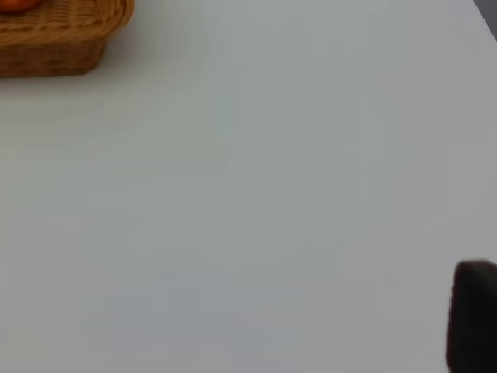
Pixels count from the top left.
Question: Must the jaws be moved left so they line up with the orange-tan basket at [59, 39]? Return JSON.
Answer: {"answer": true}

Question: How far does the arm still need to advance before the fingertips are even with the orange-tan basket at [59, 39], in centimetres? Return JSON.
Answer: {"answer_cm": 36.4}

